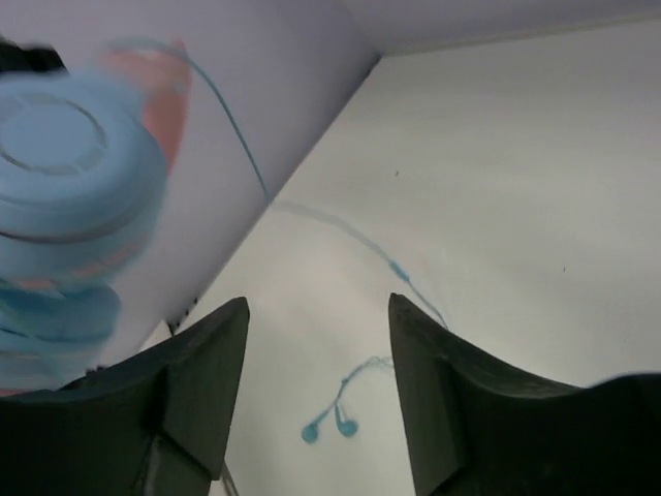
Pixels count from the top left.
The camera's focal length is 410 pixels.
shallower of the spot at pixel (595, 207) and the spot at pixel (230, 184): the spot at pixel (595, 207)
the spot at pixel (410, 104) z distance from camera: 66 centimeters
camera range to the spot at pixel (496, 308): 37 centimeters
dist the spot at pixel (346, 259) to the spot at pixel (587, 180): 29 centimeters
